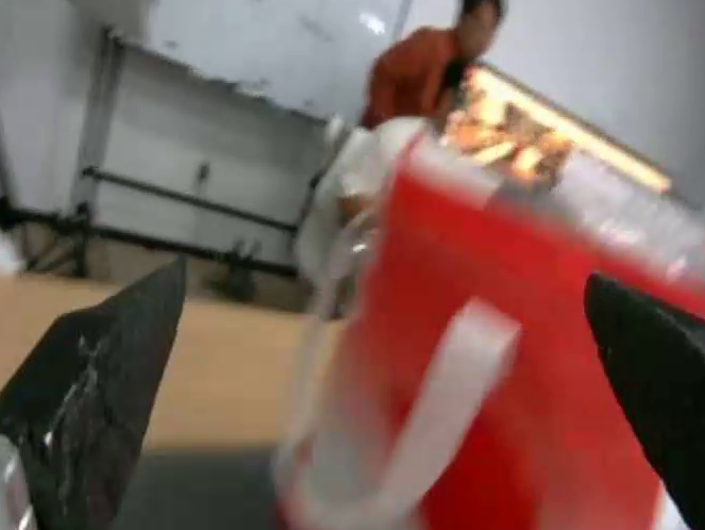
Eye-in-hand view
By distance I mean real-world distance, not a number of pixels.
What is the distance between the spot at pixel 345,33 and the spot at pixel 131,264, measured point to point? Round it. -> 1.6 m
What is the distance between the spot at pixel 95,331 and the spot at pixel 244,352, measured point to point? Round it. -> 0.6 m
What is the distance between the spot at pixel 181,94 and the spot at pixel 625,216, measured point to point? Round it. -> 2.7 m
The spot at pixel 345,33 vs the spot at pixel 95,331, which is nearer the lens? -> The spot at pixel 95,331
How much farther from the viewer is the spot at pixel 290,147 than the spot at pixel 181,94? Round it. -> 0.5 m
how far away is the spot at pixel 244,352 from the camera in this shot
Round it. -> 0.7 m
